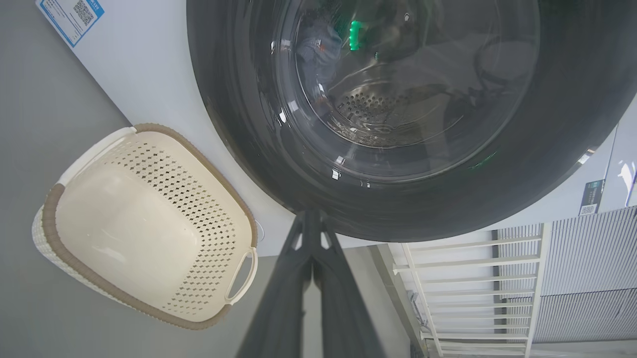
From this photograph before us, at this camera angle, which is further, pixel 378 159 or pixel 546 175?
pixel 378 159

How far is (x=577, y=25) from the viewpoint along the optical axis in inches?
7.98

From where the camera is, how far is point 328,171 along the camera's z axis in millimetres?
361

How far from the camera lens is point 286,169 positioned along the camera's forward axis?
345 mm

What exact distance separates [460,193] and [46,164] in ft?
1.809

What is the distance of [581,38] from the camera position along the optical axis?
206mm

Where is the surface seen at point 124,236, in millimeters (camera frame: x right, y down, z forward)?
(-316, 104, 385)

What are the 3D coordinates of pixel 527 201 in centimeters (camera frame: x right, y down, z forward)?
(24.6, 3.3, 28.0)

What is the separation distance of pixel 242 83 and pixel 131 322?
39.1 cm

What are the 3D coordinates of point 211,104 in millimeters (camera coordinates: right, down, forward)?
(-132, -86, 301)

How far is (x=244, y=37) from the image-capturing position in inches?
9.92

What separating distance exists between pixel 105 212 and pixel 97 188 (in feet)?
0.126

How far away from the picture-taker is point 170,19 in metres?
0.285

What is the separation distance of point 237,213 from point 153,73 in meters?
0.262

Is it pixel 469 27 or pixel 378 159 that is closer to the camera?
pixel 469 27

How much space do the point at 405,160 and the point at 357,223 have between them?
115mm

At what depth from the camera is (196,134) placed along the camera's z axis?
0.384 metres

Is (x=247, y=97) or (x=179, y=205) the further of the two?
(x=179, y=205)

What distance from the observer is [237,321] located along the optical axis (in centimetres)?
52.1

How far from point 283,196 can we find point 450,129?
0.807 ft

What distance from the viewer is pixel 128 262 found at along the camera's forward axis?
1.249 feet
